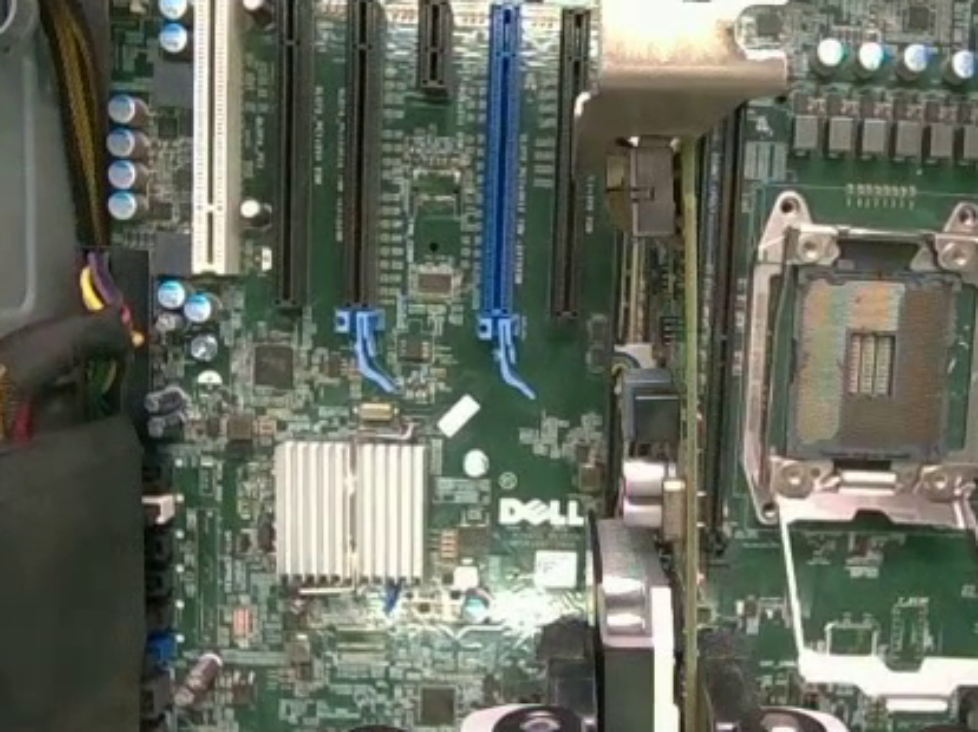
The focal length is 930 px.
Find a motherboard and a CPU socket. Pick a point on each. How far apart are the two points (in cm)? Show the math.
Motherboard: at (447, 341), depth ≈ 28.3 cm
CPU socket: at (868, 362), depth ≈ 29.0 cm
Gap in the image plane ≈ 13.0 cm
Depth gap = 29.0 - 28.3 = 0.7 cm
Straight-line distance = √(gap in the image plane² + depth gap²) = √(13.0² + 0.7²) = 13.0 cm
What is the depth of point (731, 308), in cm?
28.5
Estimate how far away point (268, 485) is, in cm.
28.4
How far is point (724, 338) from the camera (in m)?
0.285
